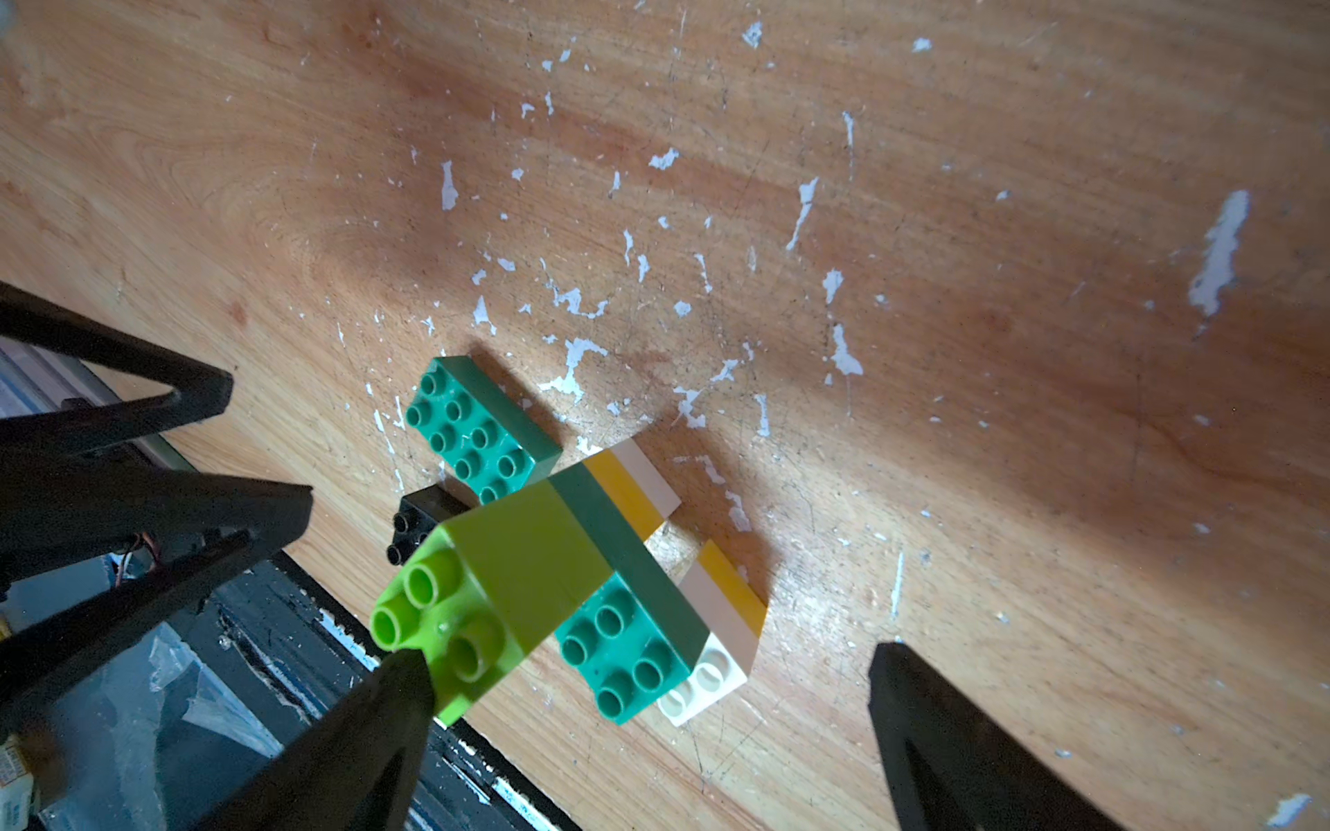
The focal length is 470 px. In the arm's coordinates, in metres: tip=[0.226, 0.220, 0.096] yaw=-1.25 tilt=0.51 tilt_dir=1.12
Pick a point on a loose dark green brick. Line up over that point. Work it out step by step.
Loose dark green brick: pixel (478, 430)
Going straight down, the gripper lands at: (739, 525)
Error right in the picture ≈ -0.102 m
Error up in the picture ≈ 0.029 m
Picture right, in the arm's axes = (cos(yaw), sin(yaw)) = (cos(-1.25), sin(-1.25)) = (0.315, -0.949)
Picture up, in the arm's axes = (-sin(yaw), cos(yaw)) = (0.949, 0.315)
Move = error right × picture right + error up × picture up = -0.102 × (0.315, -0.949) + 0.029 × (0.949, 0.315) = (-0.005, 0.106) m
Target = tip + move = (0.226, 0.220) + (-0.005, 0.106) = (0.221, 0.326) m
Length of the move = √((-0.005)² + 0.106²) = 0.106 m
Already lined up (within 0.02 m)? 0.106 ≥ 0.02, so no
